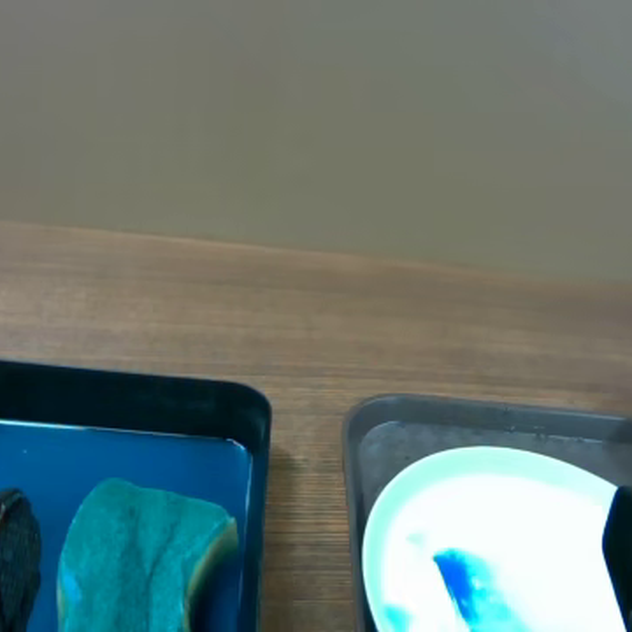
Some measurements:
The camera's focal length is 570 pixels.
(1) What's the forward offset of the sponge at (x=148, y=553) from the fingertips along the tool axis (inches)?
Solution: 4.0 in more.
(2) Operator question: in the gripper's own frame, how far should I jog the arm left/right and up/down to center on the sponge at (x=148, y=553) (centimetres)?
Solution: Move the gripper 7.4 cm left and 12.6 cm down.
